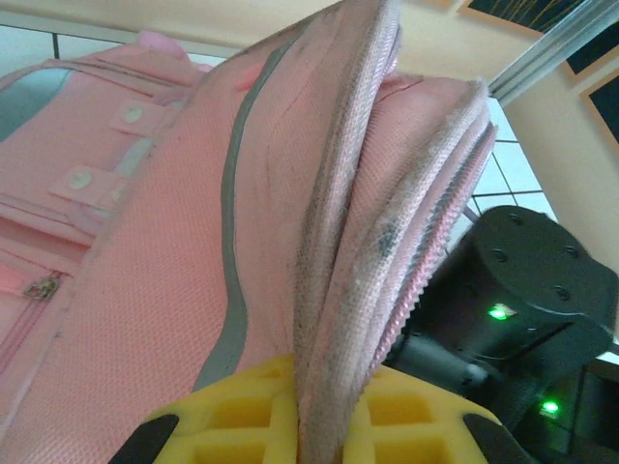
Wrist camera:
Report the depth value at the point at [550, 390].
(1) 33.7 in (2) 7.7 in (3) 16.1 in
2
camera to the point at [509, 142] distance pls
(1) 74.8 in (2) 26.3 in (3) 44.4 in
2
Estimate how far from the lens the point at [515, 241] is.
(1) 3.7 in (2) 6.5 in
2
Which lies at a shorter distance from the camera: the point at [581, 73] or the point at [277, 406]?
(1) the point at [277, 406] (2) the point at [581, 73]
1
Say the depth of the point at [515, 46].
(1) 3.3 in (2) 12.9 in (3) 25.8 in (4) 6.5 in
3
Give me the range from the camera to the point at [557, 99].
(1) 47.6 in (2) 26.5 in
2
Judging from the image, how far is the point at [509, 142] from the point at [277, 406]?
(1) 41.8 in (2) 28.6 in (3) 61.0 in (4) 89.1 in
2
